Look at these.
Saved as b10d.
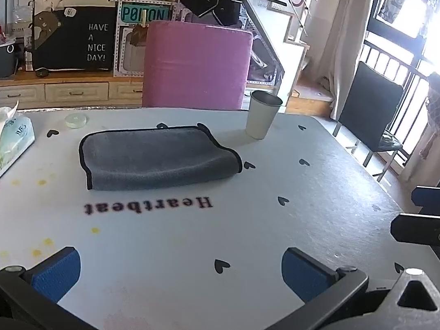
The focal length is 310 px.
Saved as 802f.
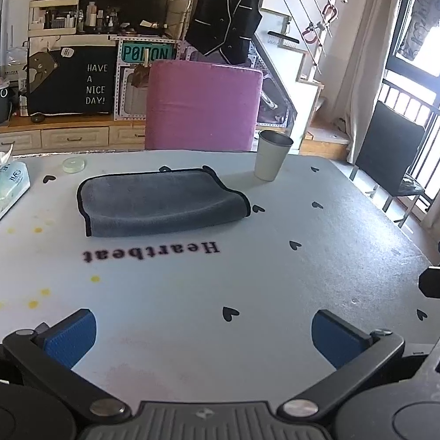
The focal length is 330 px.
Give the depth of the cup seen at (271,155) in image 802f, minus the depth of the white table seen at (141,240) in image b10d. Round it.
25 cm
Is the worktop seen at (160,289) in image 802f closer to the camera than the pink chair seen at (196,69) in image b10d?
Yes
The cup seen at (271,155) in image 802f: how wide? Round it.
About 7 cm
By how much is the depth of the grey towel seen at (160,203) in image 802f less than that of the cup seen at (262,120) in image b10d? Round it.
11 cm
